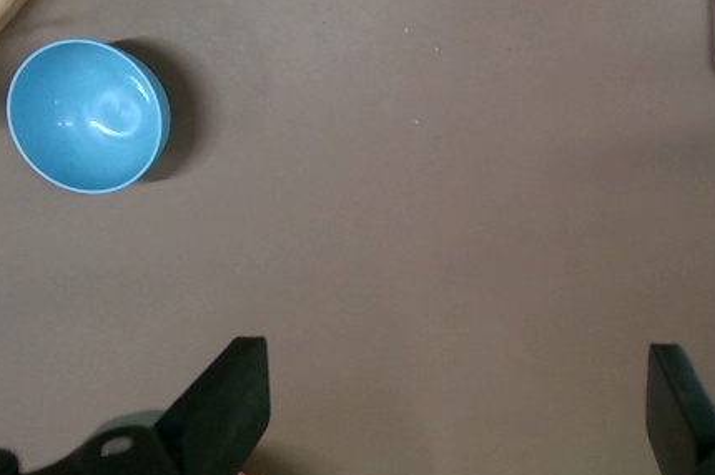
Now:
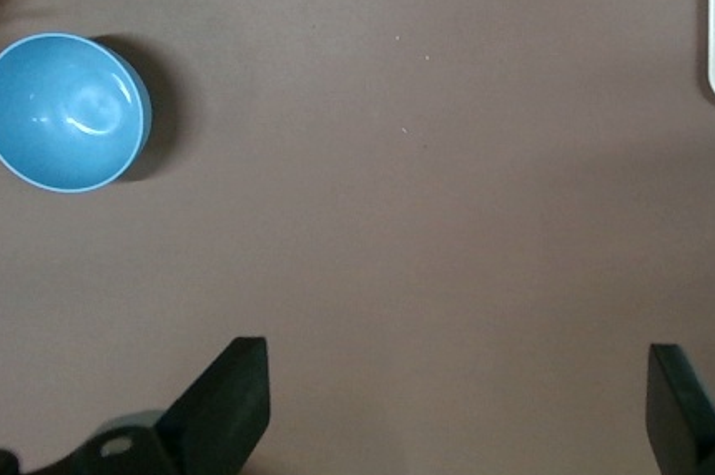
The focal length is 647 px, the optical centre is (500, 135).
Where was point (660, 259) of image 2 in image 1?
[679, 243]
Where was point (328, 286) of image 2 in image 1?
[348, 278]
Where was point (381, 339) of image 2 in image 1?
[402, 329]
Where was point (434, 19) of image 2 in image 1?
[442, 10]
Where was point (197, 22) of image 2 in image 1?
[210, 23]
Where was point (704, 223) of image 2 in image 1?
out of view
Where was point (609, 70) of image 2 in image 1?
[619, 54]
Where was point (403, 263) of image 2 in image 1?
[421, 253]
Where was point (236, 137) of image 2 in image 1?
[253, 134]
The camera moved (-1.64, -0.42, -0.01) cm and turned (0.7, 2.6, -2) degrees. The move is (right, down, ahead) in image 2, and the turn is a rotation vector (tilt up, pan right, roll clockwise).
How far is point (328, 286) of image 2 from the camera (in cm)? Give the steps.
In image 1: (348, 278)
Lens distortion: small
Without the rotation = (348, 278) rotated by (-0.7, -2.6, 2) degrees = (311, 282)
Shift in x = 311 - 328 = -17 px
Pixels from centre = 311 - 500 = -189 px
Depth = (focal length * move right - pixels from centre * move ahead) / shift = (647 * (-1.64) - (-189) * (-0.01)) / (-17) = (-1061.08 - 1.89) / (-17) = -1062.97 / (-17) = 62.5 cm
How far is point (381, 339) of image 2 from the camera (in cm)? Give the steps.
In image 1: (402, 329)
Lens distortion: small
Without the rotation = (402, 329) rotated by (-0.7, -2.6, 2) degrees = (364, 335)
Shift in x = 364 - 381 = -17 px
Pixels from centre = 364 - 500 = -136 px
Depth = (focal length * move right - pixels from centre * move ahead) / shift = (647 * (-1.64) - (-136) * (-0.01)) / (-17) = (-1061.08 - 1.36) / (-17) = -1062.44 / (-17) = 62.5 cm
